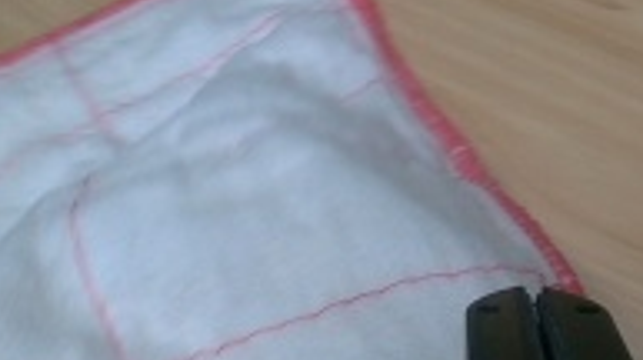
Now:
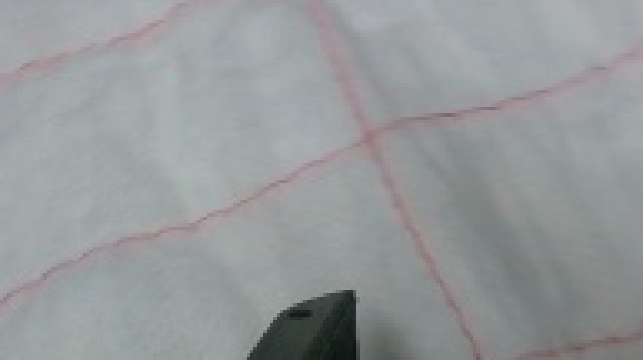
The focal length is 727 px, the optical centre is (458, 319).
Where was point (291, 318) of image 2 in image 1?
on the gripper
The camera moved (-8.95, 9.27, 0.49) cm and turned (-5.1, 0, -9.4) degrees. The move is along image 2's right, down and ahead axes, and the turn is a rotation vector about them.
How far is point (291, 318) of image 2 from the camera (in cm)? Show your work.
In image 1: it moves with the camera, so can't triangulate
Estimated depth ~ 9.2 cm
